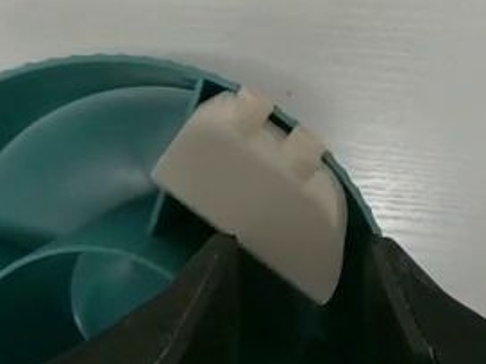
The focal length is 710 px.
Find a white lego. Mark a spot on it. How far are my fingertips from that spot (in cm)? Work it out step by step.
Where the fingertips would meet: pixel (299, 252), depth ~ 14.9 cm
White lego: pixel (254, 191), depth ~ 15.6 cm
Forward = object depth - fingertip depth = 15.6 - 14.9 = 0.7 cm
Right of the fingertips ~ -1.0 cm
Down from the fingertips ~ -1.2 cm
Total distance = sqrt(forward**2 + right**2 + down**2) = sqrt(0.7**2 + (-1.0)**2 + (-1.2)**2) = 1.7 cm
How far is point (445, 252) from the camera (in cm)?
27.7
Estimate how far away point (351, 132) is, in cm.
27.3
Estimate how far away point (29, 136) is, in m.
0.239
